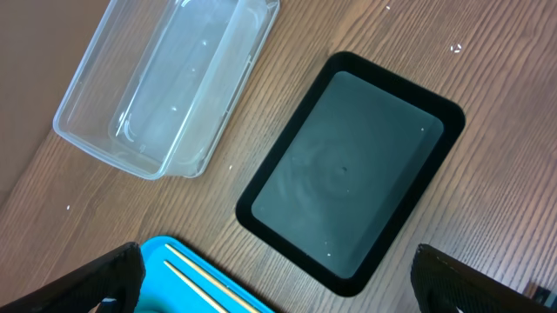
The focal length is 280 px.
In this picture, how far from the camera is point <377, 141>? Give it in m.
Point <377, 141> lies at roughly 0.383 m from the camera.

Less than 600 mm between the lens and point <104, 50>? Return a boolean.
True

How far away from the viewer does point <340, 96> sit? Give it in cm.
Looking through the camera, point <340, 96> is about 40.1 cm away.

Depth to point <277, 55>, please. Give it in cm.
In this image, the depth of point <277, 55> is roughly 43.4 cm.

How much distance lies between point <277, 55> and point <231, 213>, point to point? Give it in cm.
A string stretched from point <277, 55> to point <231, 213> would measure 24.9 cm.

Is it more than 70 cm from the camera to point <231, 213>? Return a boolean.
False

